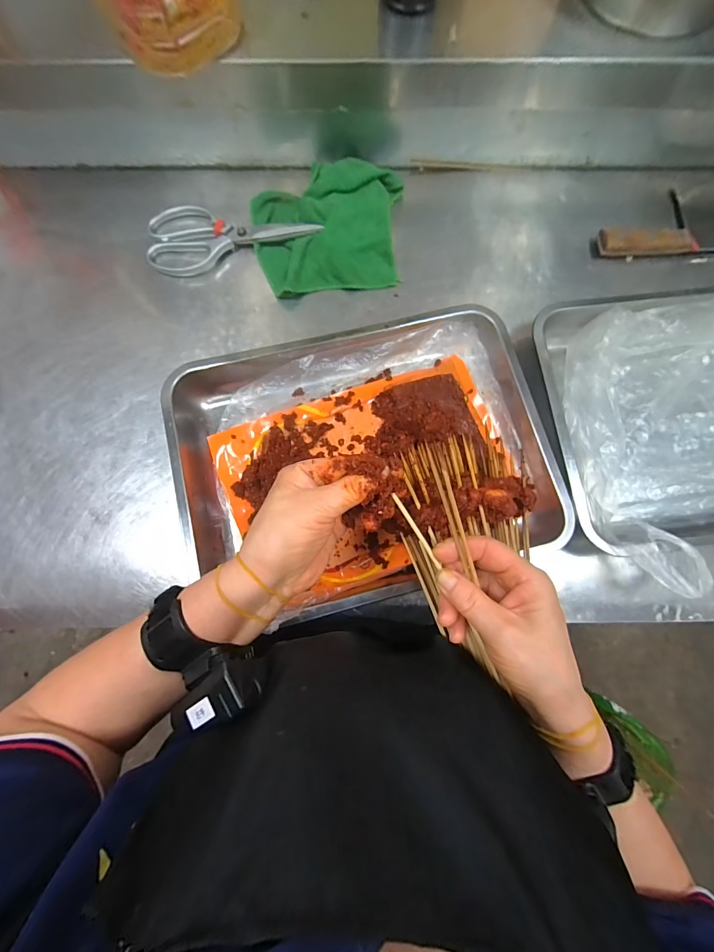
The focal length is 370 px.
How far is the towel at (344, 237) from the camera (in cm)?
47.4
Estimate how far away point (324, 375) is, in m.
0.372
